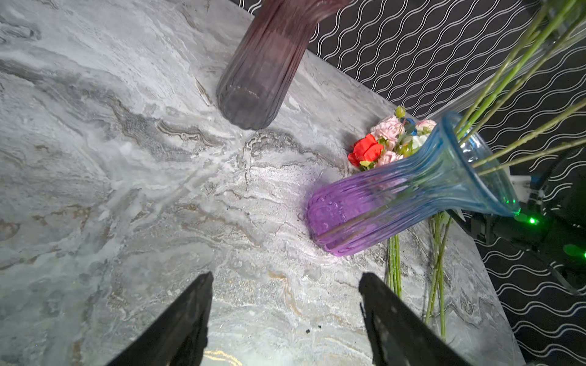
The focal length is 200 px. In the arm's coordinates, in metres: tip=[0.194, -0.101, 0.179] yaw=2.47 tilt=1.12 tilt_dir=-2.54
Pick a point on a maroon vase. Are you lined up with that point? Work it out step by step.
Maroon vase: pixel (255, 81)
Spot straight below the gripper: (206, 302)
Offset right in the image ≈ -0.006 m, ignoring height (the point only appears right of the landing spot because of the viewpoint)
Offset up in the image ≈ 0.237 m
Image right, in the arm's axes = (cos(yaw), sin(yaw)) = (cos(2.47), sin(2.47)) = (-0.783, 0.622)
Image up, in the arm's axes = (-sin(yaw), cos(yaw)) = (-0.622, -0.783)
Move = offset right × image right + offset up × image up = -0.006 × (-0.783, 0.622) + 0.237 × (-0.622, -0.783) = (-0.143, -0.189) m
Goal = tip + move = (0.194, -0.101) + (-0.143, -0.189) = (0.051, -0.290) m
Length of the move = √((-0.143)² + (-0.189)²) = 0.237 m
Lined up (within 0.02 m)? 0.237 ≥ 0.02, so no
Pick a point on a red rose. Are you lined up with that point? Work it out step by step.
Red rose: pixel (367, 148)
Spot straight below the gripper: (206, 302)
Offset right in the image ≈ 0.267 m
Offset up in the image ≈ 0.271 m
Image right, in the arm's axes = (cos(yaw), sin(yaw)) = (cos(2.47), sin(2.47)) = (-0.783, 0.622)
Image up, in the arm's axes = (-sin(yaw), cos(yaw)) = (-0.622, -0.783)
Move = offset right × image right + offset up × image up = 0.267 × (-0.783, 0.622) + 0.271 × (-0.622, -0.783) = (-0.378, -0.046) m
Goal = tip + move = (0.194, -0.101) + (-0.378, -0.046) = (-0.184, -0.147) m
Length of the move = √((-0.378)² + (-0.046)²) = 0.381 m
Lined up (within 0.02 m)? 0.381 ≥ 0.02, so no
